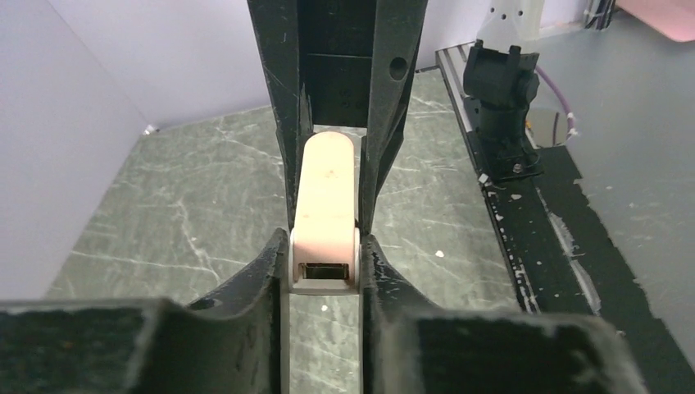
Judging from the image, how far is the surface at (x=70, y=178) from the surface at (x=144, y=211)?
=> Roughly 0.155 m.
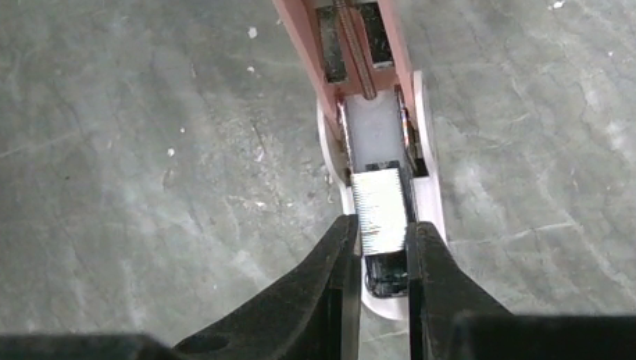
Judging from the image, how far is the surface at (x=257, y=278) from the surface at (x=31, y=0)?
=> Roughly 0.117 m.
